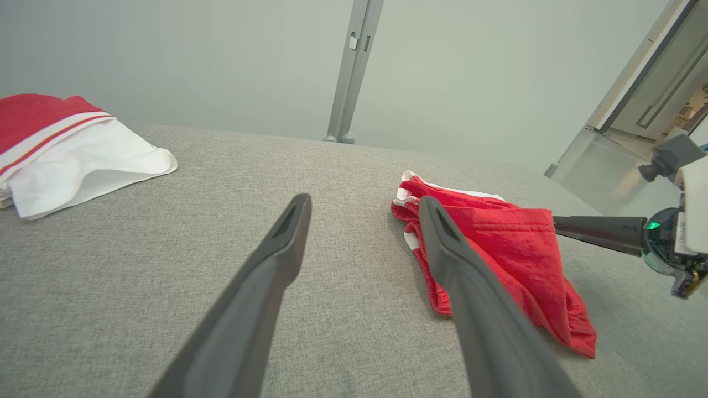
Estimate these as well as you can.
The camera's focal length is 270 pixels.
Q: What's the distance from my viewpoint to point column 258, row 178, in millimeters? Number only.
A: 284
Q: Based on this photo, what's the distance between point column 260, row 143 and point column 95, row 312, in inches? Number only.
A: 10.0
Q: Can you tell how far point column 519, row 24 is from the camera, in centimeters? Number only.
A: 69.4
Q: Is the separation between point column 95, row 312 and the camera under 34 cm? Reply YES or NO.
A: YES
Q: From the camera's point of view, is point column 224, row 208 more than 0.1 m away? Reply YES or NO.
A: YES
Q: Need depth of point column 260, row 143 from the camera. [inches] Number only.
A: 14.3
